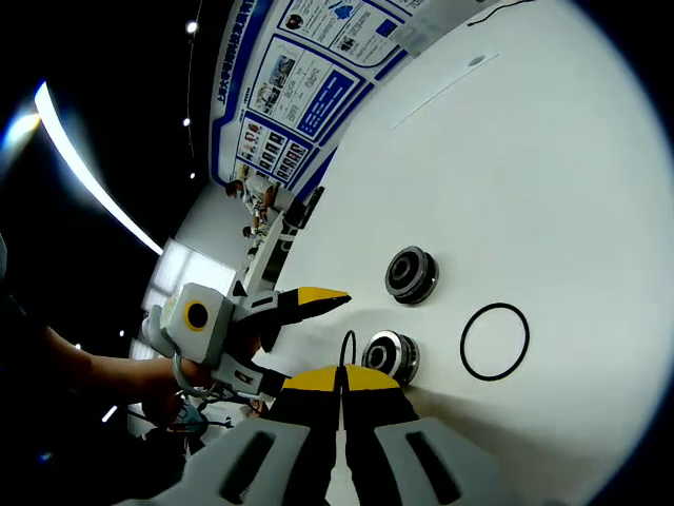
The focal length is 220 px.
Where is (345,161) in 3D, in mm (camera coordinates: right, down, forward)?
(14, -295, 624)

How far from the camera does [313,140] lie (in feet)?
8.62

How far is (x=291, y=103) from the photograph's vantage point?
2095mm

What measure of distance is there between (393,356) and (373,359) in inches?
0.71

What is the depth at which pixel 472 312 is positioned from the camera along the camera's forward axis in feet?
0.39

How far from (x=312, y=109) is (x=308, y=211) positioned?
2153 millimetres

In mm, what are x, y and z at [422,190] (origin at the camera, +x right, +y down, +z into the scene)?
(89, -76, 222)

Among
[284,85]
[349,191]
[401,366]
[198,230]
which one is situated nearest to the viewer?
[401,366]

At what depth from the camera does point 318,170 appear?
3160mm

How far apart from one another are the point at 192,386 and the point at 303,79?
8.494ft

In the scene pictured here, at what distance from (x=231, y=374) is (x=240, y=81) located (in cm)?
297.4

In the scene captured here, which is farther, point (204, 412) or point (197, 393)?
point (204, 412)

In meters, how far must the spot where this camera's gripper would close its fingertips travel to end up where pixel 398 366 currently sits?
0.03

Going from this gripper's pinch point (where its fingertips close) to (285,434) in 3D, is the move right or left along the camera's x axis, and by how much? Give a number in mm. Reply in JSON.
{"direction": "left", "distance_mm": 20}

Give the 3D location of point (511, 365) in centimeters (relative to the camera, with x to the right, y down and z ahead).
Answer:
(8.7, 5.4, 8.0)

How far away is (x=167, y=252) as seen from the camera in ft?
11.83

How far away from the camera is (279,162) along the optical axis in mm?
3186

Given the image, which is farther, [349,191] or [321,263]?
[349,191]

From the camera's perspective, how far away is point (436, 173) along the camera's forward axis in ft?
0.69

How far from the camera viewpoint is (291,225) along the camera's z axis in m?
2.29

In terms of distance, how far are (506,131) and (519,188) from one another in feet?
0.25

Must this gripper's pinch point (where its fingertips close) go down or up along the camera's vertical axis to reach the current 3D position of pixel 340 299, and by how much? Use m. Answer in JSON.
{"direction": "up", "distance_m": 0.026}

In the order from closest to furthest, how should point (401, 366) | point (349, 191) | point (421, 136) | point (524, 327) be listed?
1. point (524, 327)
2. point (401, 366)
3. point (421, 136)
4. point (349, 191)

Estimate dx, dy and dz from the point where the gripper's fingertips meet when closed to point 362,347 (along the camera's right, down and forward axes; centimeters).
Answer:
(1.6, 1.8, 6.8)

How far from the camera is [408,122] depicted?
34.9 cm

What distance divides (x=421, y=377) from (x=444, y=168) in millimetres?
198
